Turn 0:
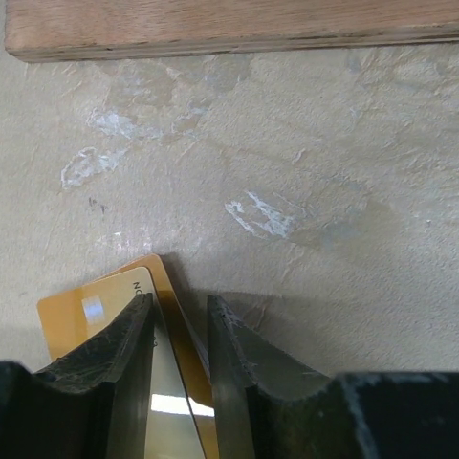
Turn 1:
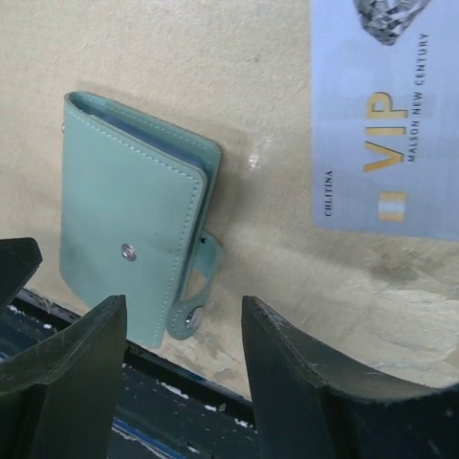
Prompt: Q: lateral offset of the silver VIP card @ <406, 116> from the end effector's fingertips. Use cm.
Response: Best guess: 7.1 centimeters right.

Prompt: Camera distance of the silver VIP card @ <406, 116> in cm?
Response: Looks like 13.1 centimeters.

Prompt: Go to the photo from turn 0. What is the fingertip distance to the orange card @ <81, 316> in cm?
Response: Looks like 4.3 centimeters.

